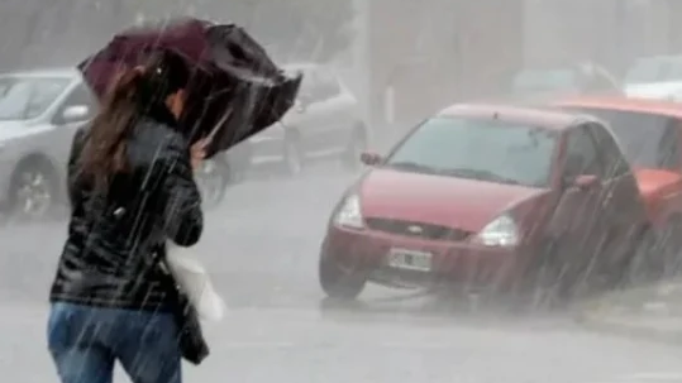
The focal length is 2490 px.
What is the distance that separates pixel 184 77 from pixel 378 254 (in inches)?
430

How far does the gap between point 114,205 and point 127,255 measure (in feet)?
0.48

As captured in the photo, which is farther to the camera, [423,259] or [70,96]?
[70,96]

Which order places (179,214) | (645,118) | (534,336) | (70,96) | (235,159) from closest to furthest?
(179,214) → (534,336) → (645,118) → (70,96) → (235,159)

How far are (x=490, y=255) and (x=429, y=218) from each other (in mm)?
526

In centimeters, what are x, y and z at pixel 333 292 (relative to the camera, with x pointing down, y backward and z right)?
(76, -1861, -6)

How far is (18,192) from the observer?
84.8 feet

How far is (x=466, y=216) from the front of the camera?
59.2ft

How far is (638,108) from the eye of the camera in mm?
22478

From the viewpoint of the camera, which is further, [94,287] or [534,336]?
[534,336]

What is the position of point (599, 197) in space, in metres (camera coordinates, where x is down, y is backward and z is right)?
(0.05, -19.16, 1.97)

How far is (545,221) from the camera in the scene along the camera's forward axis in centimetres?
1831

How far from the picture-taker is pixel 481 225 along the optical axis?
17979 millimetres

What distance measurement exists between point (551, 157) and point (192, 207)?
12.2m

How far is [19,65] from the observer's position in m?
37.2

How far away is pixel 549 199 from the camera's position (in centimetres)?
1845

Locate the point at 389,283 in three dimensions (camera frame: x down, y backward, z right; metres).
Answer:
(0.67, -18.17, 0.35)

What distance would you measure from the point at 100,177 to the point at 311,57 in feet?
116

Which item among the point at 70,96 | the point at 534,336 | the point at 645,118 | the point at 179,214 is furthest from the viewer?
the point at 70,96

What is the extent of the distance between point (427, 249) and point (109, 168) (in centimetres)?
1099

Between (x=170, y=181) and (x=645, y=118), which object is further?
(x=645, y=118)

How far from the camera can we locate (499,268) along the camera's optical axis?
58.7 ft

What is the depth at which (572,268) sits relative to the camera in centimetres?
1882
